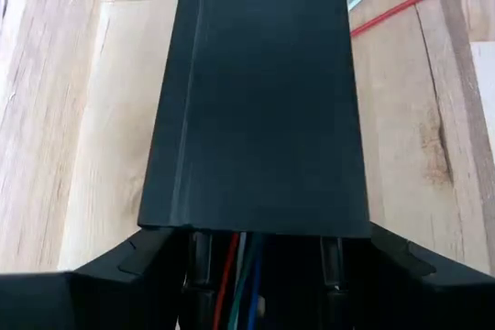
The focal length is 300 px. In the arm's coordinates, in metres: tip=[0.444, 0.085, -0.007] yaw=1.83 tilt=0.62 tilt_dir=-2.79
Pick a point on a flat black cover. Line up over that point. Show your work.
Flat black cover: at (260, 119)
Where the gripper would land: (261, 219)
Gap right in the picture ≈ 0.000 m
Gap up in the picture ≈ 0.023 m
Picture right, in the arm's axes = (cos(yaw), sin(yaw)) = (cos(1.83), sin(1.83)) = (-0.256, 0.967)
Picture up, in the arm's axes = (-sin(yaw), cos(yaw)) = (-0.967, -0.256)
Move = gap right × picture right + gap up × picture up = 0.000 × (-0.256, 0.967) + 0.023 × (-0.967, -0.256) = (-0.022, -0.006) m
Goal = tip + move = (0.444, 0.085) + (-0.022, -0.006) = (0.422, 0.079) m
Distance to move = √((-0.022)² + (-0.006)²) = 0.023 m
Lined up before moving (within 0.02 m)? 0.023 ≥ 0.02, so no
